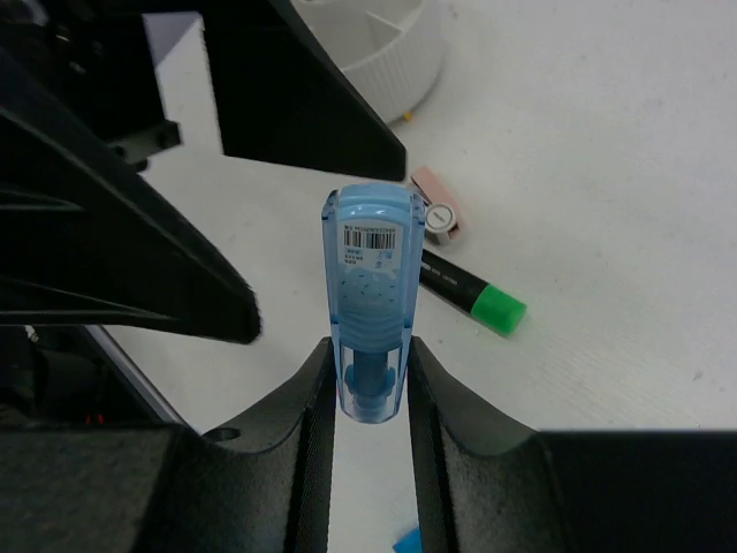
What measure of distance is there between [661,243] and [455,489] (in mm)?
332

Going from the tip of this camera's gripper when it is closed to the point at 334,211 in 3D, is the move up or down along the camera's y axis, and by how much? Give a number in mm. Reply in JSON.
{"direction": "up", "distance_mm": 36}

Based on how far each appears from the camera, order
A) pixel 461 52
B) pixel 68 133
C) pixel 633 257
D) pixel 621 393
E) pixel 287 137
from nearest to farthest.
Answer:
pixel 68 133 → pixel 287 137 → pixel 621 393 → pixel 633 257 → pixel 461 52

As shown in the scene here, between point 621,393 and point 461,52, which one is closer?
point 621,393

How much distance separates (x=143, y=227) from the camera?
0.08 m

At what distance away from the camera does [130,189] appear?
7.9cm

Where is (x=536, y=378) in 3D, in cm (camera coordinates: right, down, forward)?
(11.2, 6.7, 32.1)

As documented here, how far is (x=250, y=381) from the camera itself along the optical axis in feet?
1.26

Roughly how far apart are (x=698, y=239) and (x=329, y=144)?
11.42 inches

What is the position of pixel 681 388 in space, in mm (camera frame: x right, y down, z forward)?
(198, 69, 293)

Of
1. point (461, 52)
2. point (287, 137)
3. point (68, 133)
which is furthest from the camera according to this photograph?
point (461, 52)

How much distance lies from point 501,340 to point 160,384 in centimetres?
30.4

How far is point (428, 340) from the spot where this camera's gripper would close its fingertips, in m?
0.21

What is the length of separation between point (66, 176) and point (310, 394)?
0.06 metres

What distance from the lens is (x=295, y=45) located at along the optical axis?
149 mm

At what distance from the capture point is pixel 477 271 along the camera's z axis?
14.05 inches

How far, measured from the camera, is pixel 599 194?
347 millimetres

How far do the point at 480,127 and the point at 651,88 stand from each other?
13.6 centimetres

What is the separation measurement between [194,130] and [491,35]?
32.6 centimetres

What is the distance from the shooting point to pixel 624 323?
1.032 ft

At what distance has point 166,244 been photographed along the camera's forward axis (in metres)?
0.08

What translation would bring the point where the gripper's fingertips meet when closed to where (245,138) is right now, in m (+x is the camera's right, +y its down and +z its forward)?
(-0.049, -0.073, 0.023)

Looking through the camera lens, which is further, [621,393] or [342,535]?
[342,535]

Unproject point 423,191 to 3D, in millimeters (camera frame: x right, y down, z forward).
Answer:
(37, -74, 366)

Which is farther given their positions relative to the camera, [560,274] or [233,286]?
[560,274]

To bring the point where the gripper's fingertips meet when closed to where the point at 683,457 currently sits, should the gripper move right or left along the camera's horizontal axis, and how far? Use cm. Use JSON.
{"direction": "right", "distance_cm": 2.4}

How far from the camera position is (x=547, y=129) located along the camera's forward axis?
376mm
